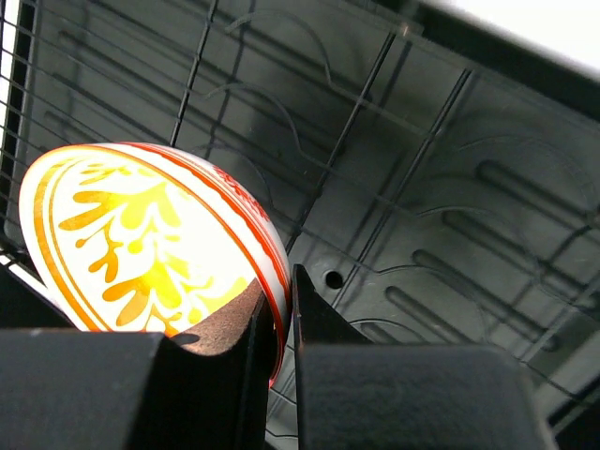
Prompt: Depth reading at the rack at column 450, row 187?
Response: The rack at column 450, row 187 lies at roughly 19.3 cm from the camera.

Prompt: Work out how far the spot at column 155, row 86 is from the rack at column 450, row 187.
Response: The rack at column 450, row 187 lies at a distance from the spot at column 155, row 86 of about 19.4 cm.

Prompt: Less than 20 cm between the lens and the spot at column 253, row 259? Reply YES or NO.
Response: YES

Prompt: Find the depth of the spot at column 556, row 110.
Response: The distance between the camera and the spot at column 556, row 110 comes out to 16.3 cm.

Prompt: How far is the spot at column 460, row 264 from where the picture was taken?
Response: In camera coordinates, the spot at column 460, row 264 has a depth of 20.3 cm.

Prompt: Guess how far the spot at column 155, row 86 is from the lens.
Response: The camera sees the spot at column 155, row 86 at a depth of 23.9 cm.

